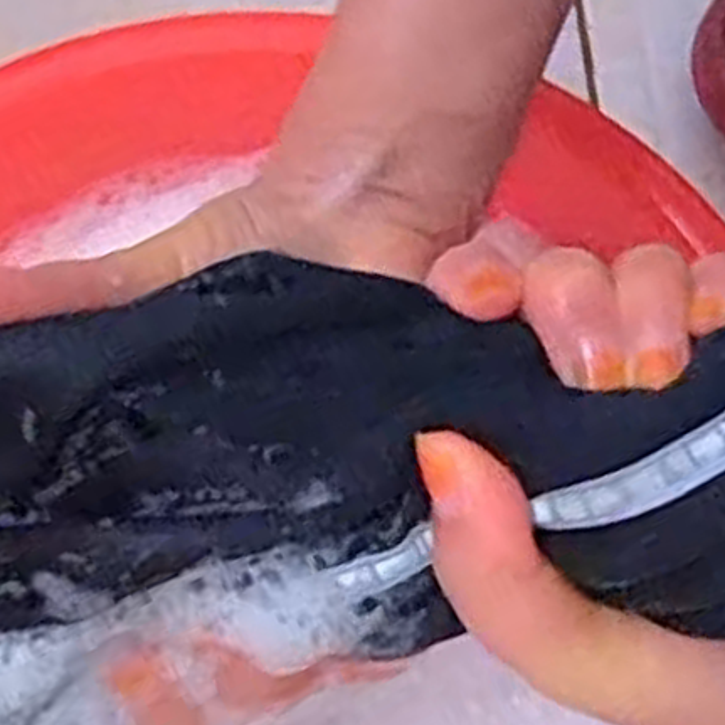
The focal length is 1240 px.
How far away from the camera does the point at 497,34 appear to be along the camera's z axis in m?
0.309

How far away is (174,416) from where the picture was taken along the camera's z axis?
0.235 meters

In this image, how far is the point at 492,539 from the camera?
0.712 feet

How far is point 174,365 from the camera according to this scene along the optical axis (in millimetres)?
238

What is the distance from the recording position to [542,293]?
0.772ft

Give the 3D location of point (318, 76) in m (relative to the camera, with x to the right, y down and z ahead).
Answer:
(-0.010, -0.070, 0.315)

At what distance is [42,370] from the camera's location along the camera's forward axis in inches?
9.20

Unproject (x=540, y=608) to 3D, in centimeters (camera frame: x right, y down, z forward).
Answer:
(3.3, 4.5, 22.2)

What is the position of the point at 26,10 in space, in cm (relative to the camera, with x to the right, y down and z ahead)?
(-14.5, -15.1, 56.8)

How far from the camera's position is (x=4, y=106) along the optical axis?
0.425 meters

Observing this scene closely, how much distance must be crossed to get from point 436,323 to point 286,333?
29 mm

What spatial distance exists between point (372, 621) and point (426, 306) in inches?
2.42

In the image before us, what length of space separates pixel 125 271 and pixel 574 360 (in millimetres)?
100

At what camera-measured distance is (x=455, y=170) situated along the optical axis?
1.018 ft

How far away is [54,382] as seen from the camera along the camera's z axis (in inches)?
9.20
